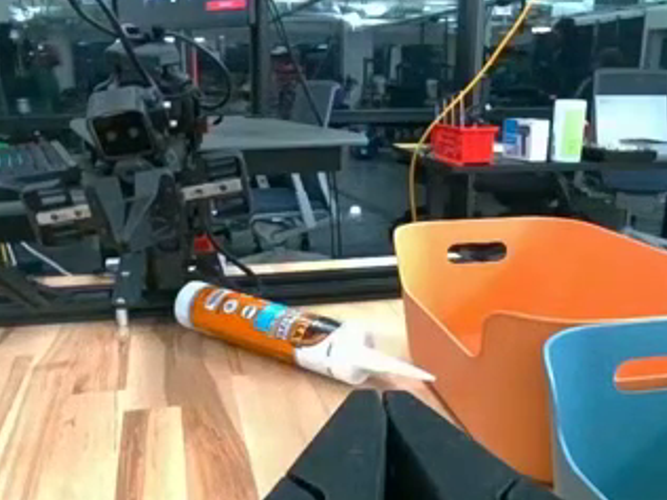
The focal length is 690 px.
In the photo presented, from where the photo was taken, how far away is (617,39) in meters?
3.957

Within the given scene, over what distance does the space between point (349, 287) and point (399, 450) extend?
2.372 feet

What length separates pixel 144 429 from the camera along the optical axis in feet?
1.642

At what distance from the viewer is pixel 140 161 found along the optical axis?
0.571 metres

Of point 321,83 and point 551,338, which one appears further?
point 321,83

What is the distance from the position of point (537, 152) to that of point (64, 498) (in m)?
2.551

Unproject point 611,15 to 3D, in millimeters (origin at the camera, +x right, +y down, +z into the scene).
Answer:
(1557, -1308, 3926)

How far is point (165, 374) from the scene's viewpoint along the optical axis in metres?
0.594

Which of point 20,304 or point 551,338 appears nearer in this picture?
point 551,338

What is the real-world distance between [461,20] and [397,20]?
34.2 cm

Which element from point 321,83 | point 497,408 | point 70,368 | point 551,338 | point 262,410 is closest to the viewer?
point 551,338

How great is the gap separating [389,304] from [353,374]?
21.7 centimetres

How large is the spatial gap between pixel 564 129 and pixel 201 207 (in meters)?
2.369

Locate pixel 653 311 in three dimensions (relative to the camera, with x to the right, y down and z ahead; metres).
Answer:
(0.246, 0.048, 0.522)

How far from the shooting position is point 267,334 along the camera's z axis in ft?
2.029

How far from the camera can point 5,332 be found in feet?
2.275

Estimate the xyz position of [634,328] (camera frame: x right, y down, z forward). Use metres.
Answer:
(0.166, 0.043, 0.373)

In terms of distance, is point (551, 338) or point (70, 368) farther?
point (70, 368)

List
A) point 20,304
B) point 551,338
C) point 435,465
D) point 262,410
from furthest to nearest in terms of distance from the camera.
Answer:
point 20,304 → point 262,410 → point 551,338 → point 435,465

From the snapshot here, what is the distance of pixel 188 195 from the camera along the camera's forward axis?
0.574 m

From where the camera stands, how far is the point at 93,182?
54.4 cm

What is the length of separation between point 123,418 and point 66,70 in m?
3.261

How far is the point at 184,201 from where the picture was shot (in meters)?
0.589
